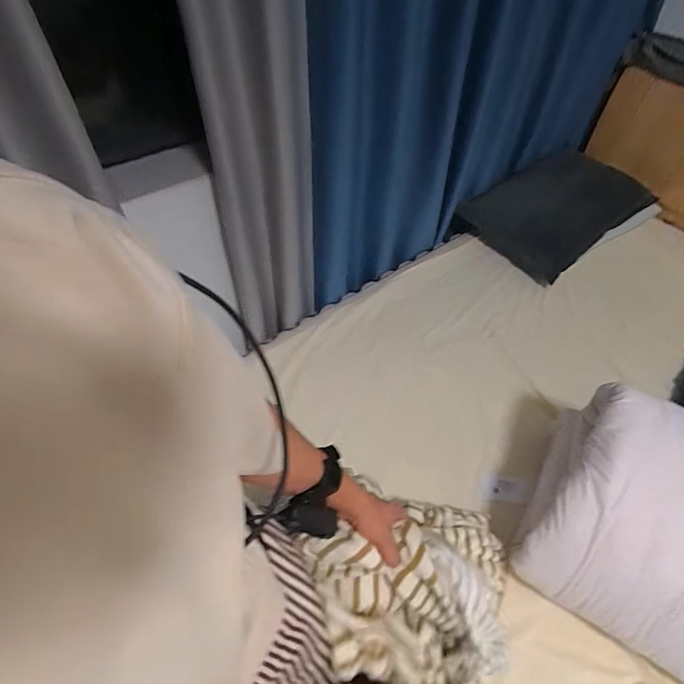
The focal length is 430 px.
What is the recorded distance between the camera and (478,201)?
5.281 feet

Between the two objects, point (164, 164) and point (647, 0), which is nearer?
point (164, 164)

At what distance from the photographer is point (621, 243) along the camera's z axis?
64.62 inches

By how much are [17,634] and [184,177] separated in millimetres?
1017

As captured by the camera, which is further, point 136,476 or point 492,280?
point 492,280

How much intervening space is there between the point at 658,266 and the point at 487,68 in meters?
0.956

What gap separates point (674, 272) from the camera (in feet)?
5.227

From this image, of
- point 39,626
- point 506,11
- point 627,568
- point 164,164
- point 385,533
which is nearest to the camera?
point 39,626

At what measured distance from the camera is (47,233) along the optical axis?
15.3 cm

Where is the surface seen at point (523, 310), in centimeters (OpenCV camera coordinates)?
(61.6, -10.9, 145.9)

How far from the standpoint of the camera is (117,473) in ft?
0.585

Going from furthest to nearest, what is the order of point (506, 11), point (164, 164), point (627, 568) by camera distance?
1. point (506, 11)
2. point (164, 164)
3. point (627, 568)

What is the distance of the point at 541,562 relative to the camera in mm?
808

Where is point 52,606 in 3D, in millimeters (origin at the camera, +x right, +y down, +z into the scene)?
(-112, 103, 167)

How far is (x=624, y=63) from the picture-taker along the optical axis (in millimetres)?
1661

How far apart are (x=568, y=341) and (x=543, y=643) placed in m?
0.872

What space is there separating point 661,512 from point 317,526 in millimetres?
641

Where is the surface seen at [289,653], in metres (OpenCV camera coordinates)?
(-0.068, 0.409, 0.565)

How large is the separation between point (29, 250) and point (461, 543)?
2.957ft

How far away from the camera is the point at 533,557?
2.679ft

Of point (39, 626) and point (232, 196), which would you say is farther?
point (232, 196)

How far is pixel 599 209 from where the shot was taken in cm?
158.8

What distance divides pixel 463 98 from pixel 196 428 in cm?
139.5
